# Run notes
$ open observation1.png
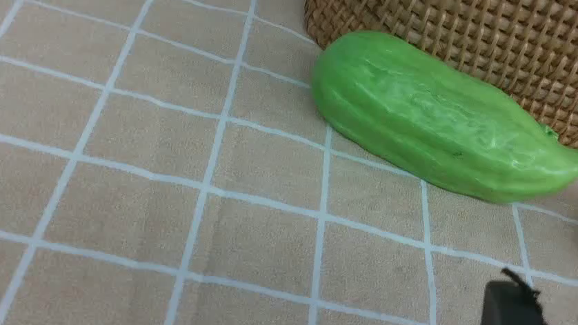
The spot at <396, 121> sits 0.260 m from the camera.
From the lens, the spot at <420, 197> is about 0.287 m away.
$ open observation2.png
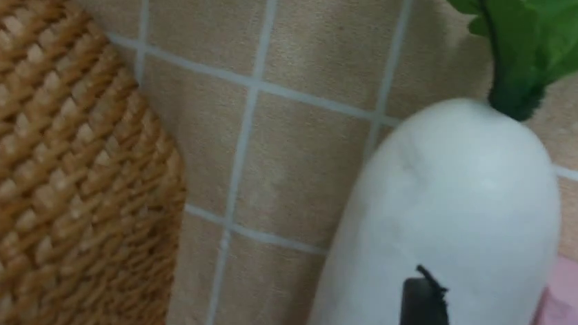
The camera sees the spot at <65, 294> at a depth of 0.149 m.
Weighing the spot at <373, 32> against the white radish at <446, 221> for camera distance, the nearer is the white radish at <446, 221>.
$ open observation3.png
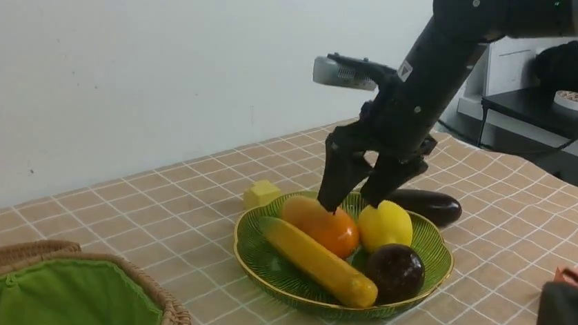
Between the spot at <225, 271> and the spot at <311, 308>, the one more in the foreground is the spot at <311, 308>.
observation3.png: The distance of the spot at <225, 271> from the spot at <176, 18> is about 0.355 m.
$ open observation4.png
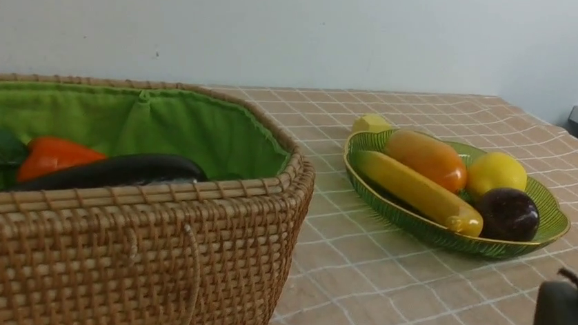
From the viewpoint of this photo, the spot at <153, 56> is 0.816 m away.
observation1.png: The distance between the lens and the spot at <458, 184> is 0.280 m.
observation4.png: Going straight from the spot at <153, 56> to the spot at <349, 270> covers 0.422 m.
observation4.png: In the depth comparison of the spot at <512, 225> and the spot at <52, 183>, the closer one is the spot at <52, 183>.
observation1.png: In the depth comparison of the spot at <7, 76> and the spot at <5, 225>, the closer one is the spot at <5, 225>.
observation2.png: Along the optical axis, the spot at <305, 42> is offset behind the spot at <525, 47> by 0.050 m.
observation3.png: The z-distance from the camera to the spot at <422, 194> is 0.828 m.
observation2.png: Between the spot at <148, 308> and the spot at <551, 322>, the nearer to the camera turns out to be the spot at <551, 322>.
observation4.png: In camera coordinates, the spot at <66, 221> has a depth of 0.307 m.
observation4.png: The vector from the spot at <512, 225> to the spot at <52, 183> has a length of 0.404 m.
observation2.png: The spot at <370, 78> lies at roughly 0.185 m from the camera.
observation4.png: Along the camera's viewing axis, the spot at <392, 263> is 0.574 m out.
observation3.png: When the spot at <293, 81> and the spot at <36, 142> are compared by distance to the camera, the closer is the spot at <36, 142>.
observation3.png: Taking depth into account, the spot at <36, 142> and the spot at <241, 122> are 0.319 m apart.
